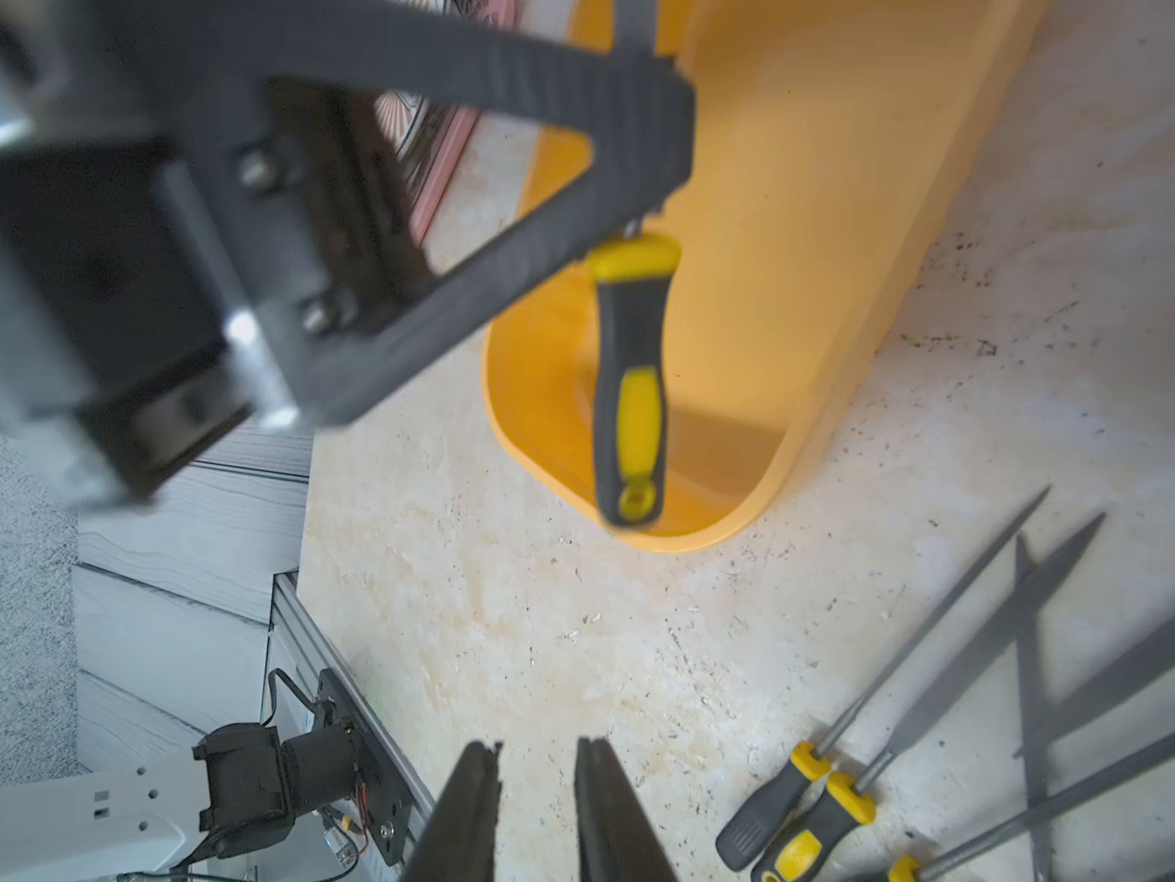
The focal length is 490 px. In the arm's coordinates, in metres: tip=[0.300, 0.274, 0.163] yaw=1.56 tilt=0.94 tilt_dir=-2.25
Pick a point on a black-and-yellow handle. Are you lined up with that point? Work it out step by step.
Black-and-yellow handle: pixel (844, 810)
Spot straight below the gripper: (821, 616)
Offset right in the image ≈ 0.010 m
Offset up in the image ≈ -0.062 m
Image right, in the arm's axes = (cos(yaw), sin(yaw)) = (cos(1.56), sin(1.56)) = (0.011, 1.000)
Image up, in the arm's axes = (-sin(yaw), cos(yaw)) = (-1.000, 0.011)
Move = offset right · image right + offset up · image up = 0.010 · (0.011, 1.000) + (-0.062) · (-1.000, 0.011) = (0.062, 0.009) m
Target = tip + move = (0.300, 0.274) + (0.062, 0.009) = (0.362, 0.283) m
Distance to move = √(0.062² + 0.009²) = 0.063 m
Lined up (within 0.02 m)? 0.063 ≥ 0.02, so no
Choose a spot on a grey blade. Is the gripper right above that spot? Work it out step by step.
Grey blade: pixel (1040, 586)
Spot straight below the gripper: (821, 616)
Offset right in the image ≈ 0.063 m
Offset up in the image ≈ 0.020 m
Image right, in the arm's axes = (cos(yaw), sin(yaw)) = (cos(1.56), sin(1.56)) = (0.011, 1.000)
Image up, in the arm's axes = (-sin(yaw), cos(yaw)) = (-1.000, 0.011)
Move = offset right · image right + offset up · image up = 0.063 · (0.011, 1.000) + 0.020 · (-1.000, 0.011) = (-0.019, 0.063) m
Target = tip + move = (0.300, 0.274) + (-0.019, 0.063) = (0.281, 0.337) m
Distance to move = √((-0.019)² + 0.063²) = 0.066 m
Lined up (within 0.02 m)? 0.066 ≥ 0.02, so no
